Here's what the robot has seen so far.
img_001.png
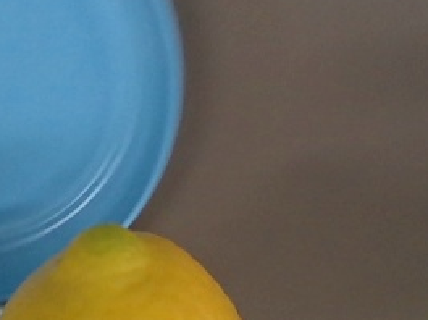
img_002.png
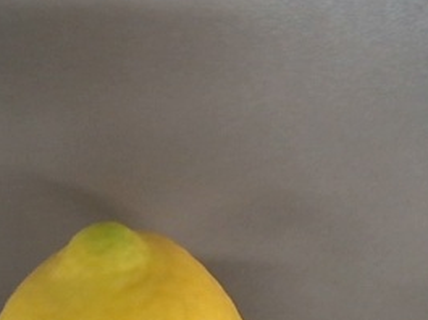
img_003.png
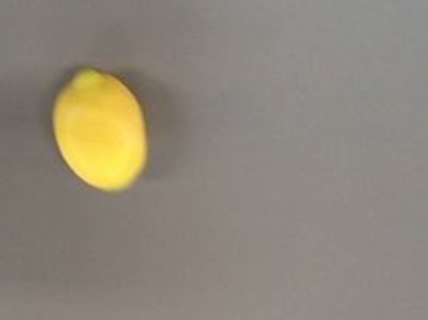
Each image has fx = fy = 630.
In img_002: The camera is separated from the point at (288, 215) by 19.9 cm.
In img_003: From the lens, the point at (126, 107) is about 43.7 cm away.
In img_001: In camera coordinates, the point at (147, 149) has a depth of 26.5 cm.
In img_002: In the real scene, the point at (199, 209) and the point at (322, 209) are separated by 3.8 cm, point to point.
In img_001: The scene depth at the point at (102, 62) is 26.4 cm.
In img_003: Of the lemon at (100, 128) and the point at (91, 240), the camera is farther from the point at (91, 240).
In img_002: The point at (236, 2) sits 18.2 cm from the camera.
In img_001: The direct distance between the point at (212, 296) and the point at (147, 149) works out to 13.3 cm.
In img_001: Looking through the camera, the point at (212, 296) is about 14.1 cm away.
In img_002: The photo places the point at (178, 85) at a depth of 18.8 cm.
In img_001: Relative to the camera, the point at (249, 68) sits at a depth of 28.5 cm.
